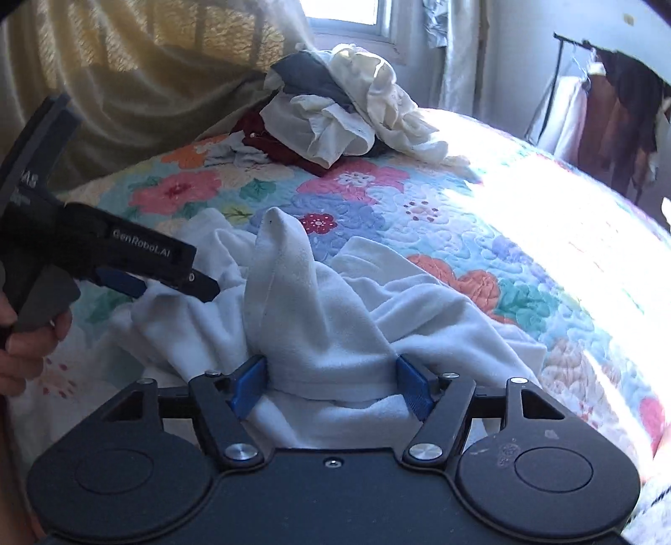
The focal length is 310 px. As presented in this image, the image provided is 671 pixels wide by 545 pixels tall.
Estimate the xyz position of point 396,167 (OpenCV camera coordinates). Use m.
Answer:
(0.114, -0.220, 0.516)

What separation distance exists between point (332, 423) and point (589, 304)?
14.32 inches

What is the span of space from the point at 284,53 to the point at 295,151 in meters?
0.33

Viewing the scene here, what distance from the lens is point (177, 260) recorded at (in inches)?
6.92

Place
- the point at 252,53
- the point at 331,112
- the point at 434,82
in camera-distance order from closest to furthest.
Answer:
the point at 331,112 < the point at 252,53 < the point at 434,82

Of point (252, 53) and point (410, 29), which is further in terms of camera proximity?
point (410, 29)

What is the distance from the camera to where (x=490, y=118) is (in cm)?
133.9

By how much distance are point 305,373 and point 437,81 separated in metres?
1.73

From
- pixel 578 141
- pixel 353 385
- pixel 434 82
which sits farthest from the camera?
pixel 434 82

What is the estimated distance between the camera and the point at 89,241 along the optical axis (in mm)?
124

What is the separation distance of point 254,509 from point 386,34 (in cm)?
168.5

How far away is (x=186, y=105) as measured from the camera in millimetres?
645

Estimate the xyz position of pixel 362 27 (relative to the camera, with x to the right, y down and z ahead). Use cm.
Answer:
(14.1, -121.4, 105.7)

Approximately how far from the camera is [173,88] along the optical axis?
2.029ft

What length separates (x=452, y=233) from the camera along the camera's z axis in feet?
1.23

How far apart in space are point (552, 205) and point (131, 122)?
0.98 meters

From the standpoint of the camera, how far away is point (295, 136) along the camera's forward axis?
0.50 m

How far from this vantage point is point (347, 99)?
1.730 ft

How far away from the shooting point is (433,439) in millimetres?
61

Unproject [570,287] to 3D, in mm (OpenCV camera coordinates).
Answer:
(303, -6, 315)

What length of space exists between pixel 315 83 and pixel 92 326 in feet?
1.80

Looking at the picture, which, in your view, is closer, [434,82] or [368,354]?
[368,354]
